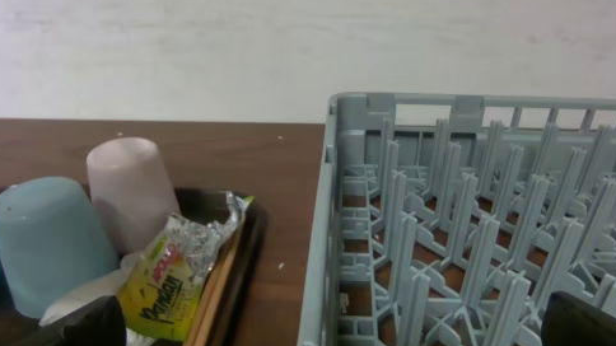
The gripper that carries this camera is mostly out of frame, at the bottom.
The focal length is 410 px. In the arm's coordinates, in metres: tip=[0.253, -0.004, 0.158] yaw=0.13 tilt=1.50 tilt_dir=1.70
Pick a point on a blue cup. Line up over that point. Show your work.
Blue cup: pixel (55, 249)
Where the gripper would land: below the picture
Error right in the picture ≈ -0.192 m
Error up in the picture ≈ 0.155 m
Picture right, in the arm's axes = (cos(yaw), sin(yaw)) = (cos(0.13), sin(0.13)) = (0.992, 0.130)
Picture up, in the arm's axes = (-sin(yaw), cos(yaw)) = (-0.130, 0.992)
Move = error right * picture right + error up * picture up = -0.192 * (0.992, 0.130) + 0.155 * (-0.130, 0.992) = (-0.211, 0.129) m
Target = tip + move = (0.253, -0.004) + (-0.211, 0.129) = (0.042, 0.125) m
Length of the move = sqrt((-0.211)^2 + 0.129^2) = 0.247 m
Lined up before moving (within 0.02 m)? 0.247 >= 0.02, so no
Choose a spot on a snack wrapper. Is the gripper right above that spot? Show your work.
Snack wrapper: pixel (161, 293)
Where the gripper would land: below the picture
Error right in the picture ≈ -0.126 m
Error up in the picture ≈ 0.154 m
Picture right, in the arm's axes = (cos(yaw), sin(yaw)) = (cos(0.13), sin(0.13)) = (0.992, 0.130)
Picture up, in the arm's axes = (-sin(yaw), cos(yaw)) = (-0.130, 0.992)
Move = error right * picture right + error up * picture up = -0.126 * (0.992, 0.130) + 0.154 * (-0.130, 0.992) = (-0.145, 0.136) m
Target = tip + move = (0.253, -0.004) + (-0.145, 0.136) = (0.108, 0.132) m
Length of the move = sqrt((-0.145)^2 + 0.136^2) = 0.199 m
Lined up (within 0.02 m)? 0.199 >= 0.02, so no
